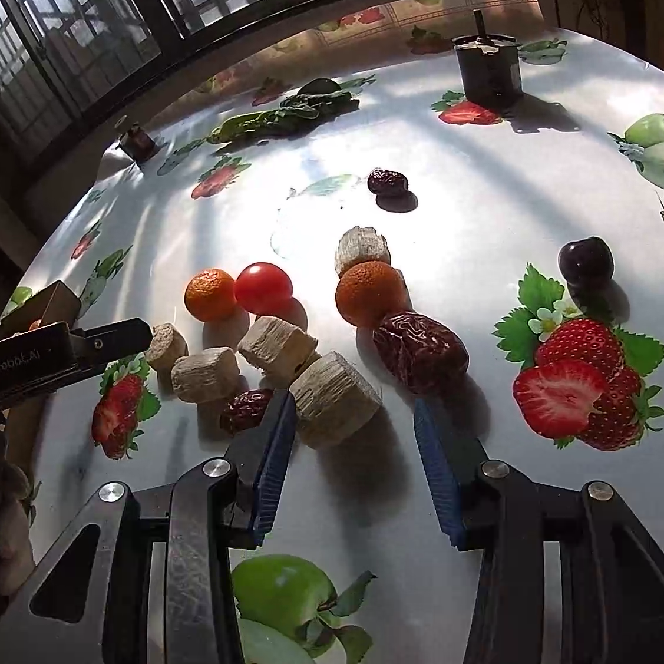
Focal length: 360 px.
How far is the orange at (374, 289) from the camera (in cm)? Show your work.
Actual size ≈ 3.2 cm
Endpoints: (339, 311), (399, 275)
Apparent size = √((399 − 339)² + (311 − 275)²) = 70 px
Depth = focal length × actual size ÷ apparent size = 360 × 3.2 ÷ 70 = 16.5 cm
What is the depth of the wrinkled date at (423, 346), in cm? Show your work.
Actual size ≈ 2.8 cm
Endpoints: (394, 376), (444, 326)
Apparent size = √((444 − 394)² + (376 − 326)²) = 71 px
Depth = focal length × actual size ÷ apparent size = 360 × 2.8 ÷ 71 = 14.2 cm
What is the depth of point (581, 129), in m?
0.219
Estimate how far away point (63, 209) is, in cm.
142.6
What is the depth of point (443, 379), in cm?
12.8
